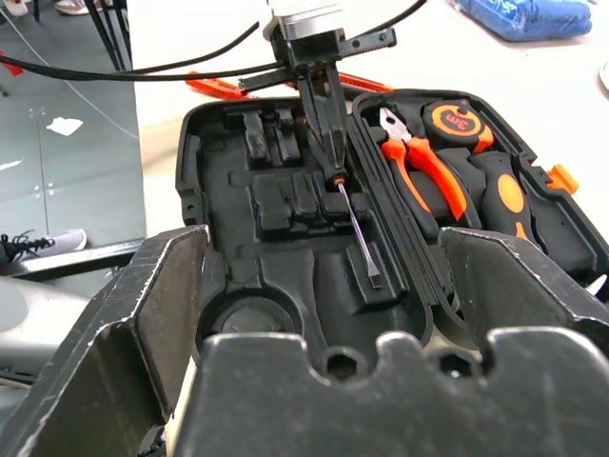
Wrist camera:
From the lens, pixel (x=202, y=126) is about 320 millimetres away.
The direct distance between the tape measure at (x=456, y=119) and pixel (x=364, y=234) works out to 155 millimetres.
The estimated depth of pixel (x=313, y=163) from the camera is 311 millimetres.
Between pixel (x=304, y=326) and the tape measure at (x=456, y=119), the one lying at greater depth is the tape measure at (x=456, y=119).
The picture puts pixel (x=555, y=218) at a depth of 273 millimetres.
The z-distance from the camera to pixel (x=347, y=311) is 231 millimetres.
